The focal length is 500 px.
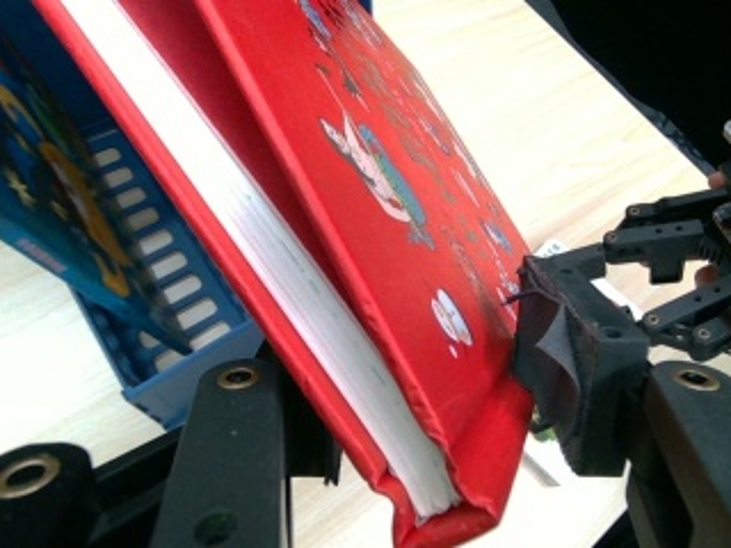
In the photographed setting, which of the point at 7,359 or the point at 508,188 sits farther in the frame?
the point at 508,188

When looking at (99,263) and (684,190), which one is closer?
(99,263)

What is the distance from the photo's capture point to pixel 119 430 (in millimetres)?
349

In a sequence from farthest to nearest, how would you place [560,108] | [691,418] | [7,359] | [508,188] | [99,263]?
[560,108] > [508,188] > [7,359] > [99,263] > [691,418]

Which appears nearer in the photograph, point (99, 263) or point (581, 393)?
point (581, 393)

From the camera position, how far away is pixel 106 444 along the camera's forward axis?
34.4 centimetres

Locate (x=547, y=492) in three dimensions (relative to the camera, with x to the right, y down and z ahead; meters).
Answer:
(0.138, 0.165, 0.366)

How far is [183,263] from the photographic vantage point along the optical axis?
404 mm

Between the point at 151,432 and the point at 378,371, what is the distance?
0.330 metres

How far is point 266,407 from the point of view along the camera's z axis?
0.069 metres

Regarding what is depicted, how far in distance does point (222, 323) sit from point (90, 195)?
12.7 centimetres

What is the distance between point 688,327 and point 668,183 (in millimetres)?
357

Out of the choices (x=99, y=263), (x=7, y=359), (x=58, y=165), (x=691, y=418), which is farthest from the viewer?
(x=7, y=359)

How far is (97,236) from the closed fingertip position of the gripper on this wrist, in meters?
0.234

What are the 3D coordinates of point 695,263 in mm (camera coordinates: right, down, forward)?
(331, -10, 475)

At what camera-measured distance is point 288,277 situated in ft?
0.236

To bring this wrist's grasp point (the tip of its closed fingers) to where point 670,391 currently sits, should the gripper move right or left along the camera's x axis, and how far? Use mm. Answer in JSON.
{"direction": "right", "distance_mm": 26}

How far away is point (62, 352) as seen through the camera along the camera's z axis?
14.42 inches

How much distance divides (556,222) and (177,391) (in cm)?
36.5

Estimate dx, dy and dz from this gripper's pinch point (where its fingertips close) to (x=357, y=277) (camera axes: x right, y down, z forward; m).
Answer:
(-0.018, -0.007, -0.043)

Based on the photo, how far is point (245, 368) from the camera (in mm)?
78

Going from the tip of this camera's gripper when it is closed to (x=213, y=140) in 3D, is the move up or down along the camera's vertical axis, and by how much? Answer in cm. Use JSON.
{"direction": "up", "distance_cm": 2.7}

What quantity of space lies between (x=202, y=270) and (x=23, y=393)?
5.64 inches

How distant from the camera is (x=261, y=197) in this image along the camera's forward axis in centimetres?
7.4

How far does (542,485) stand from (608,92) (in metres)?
0.453

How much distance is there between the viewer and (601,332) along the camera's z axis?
8.0 centimetres

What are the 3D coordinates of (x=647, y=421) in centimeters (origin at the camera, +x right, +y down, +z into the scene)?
(4.2, 2.2, 7.0)
